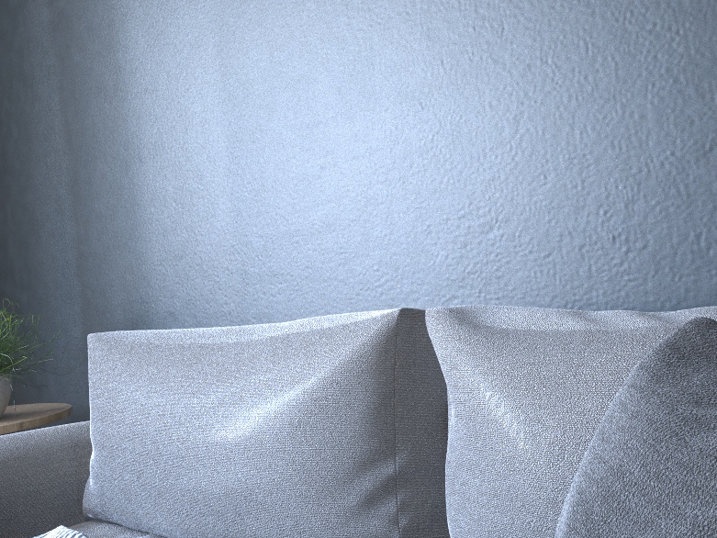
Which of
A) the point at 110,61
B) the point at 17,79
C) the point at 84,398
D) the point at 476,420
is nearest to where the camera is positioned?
the point at 476,420

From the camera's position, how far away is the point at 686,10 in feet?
3.82

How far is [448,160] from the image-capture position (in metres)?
1.44

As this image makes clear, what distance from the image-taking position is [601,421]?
0.80 m

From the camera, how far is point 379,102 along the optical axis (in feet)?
5.05

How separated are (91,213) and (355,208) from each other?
976 mm

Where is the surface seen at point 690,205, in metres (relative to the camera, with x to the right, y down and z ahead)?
(0.47, -0.09, 1.17)

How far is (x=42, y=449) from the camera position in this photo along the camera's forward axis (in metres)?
1.67

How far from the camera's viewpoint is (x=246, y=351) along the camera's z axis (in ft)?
4.41

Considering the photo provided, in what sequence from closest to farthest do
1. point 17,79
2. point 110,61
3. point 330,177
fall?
point 330,177 → point 110,61 → point 17,79

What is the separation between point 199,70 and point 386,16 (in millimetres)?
562

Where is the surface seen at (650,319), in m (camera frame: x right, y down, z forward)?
(0.34, 0.06, 0.95)

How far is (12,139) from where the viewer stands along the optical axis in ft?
8.27

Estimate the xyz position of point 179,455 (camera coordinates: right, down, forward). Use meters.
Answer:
(-0.29, 0.31, 1.33)

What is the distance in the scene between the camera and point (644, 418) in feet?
2.28

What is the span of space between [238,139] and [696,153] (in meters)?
1.00

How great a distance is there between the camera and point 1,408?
1947 mm

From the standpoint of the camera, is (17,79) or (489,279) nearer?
(489,279)

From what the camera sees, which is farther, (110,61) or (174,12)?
(110,61)

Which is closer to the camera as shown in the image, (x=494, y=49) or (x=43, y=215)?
(x=494, y=49)

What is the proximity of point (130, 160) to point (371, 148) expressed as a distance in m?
0.82

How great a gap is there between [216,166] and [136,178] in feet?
1.07

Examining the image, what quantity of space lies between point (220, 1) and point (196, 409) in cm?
97
